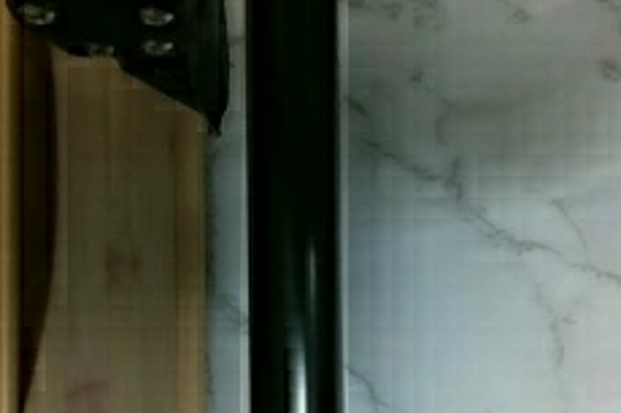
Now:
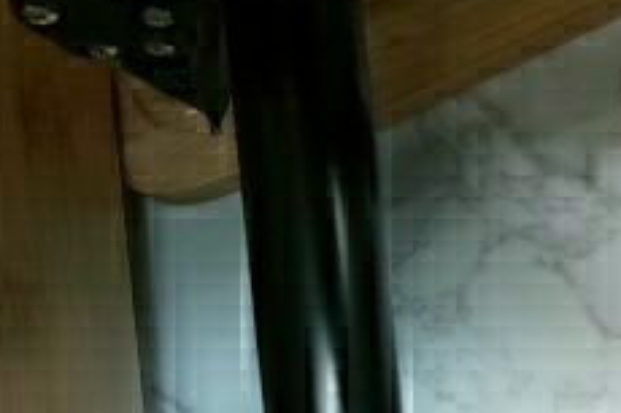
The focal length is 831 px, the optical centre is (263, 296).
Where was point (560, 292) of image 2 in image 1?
out of view
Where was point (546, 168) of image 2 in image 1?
out of view
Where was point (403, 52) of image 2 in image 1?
out of view
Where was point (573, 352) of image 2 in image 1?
out of view
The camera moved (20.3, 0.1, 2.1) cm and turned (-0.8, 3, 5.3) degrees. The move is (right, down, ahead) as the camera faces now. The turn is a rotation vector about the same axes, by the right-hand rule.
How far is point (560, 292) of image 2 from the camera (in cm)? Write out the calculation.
Same point in image 1: out of view, so can't triangulate
Estimated depth: about 20.1 cm
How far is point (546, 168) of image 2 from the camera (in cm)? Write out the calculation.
Same point in image 1: out of view, so can't triangulate
Estimated depth: about 20.1 cm
